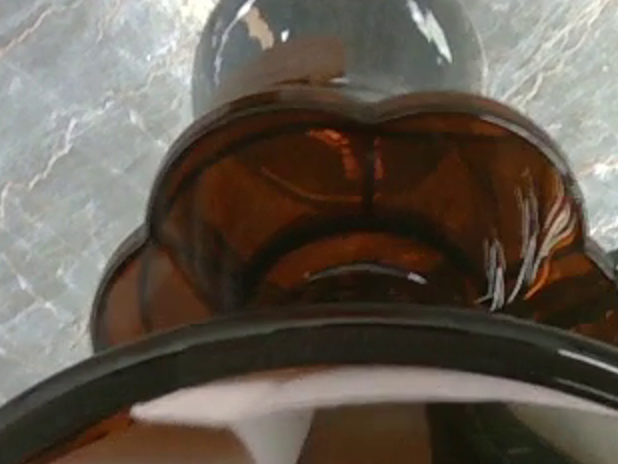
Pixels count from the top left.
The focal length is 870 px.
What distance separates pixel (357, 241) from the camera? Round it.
Around 14 cm
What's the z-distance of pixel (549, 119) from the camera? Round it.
Around 28 cm
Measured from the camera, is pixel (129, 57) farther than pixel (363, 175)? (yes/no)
Yes
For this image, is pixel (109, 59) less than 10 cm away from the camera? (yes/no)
No
